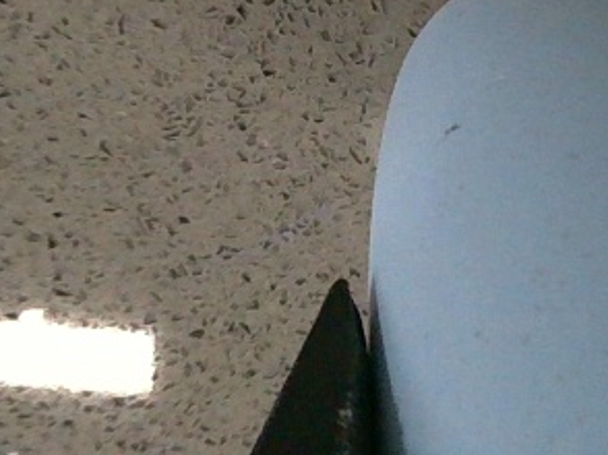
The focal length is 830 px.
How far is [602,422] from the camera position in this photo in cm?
5.8

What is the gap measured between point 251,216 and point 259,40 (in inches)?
1.54

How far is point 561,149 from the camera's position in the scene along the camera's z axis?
0.078 metres

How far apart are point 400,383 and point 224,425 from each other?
129 mm

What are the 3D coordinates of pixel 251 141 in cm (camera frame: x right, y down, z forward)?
(-1.2, -1.9, 18.2)

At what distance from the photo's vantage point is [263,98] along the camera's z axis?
0.179 meters

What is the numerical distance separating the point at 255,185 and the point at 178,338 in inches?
1.60

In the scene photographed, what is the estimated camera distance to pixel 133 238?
189 millimetres

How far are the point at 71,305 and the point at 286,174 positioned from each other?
0.194 ft

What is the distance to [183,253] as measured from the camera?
0.189 m

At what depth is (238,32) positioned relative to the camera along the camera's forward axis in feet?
0.575

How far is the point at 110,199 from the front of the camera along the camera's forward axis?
0.611ft

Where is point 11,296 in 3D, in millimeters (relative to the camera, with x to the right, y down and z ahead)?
(-68, 16, 194)

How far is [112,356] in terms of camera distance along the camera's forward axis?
0.645 ft

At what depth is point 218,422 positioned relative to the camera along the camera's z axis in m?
0.200

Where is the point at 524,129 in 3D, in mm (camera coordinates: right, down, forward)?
(22, -10, 84)

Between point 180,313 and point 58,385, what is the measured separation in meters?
0.035
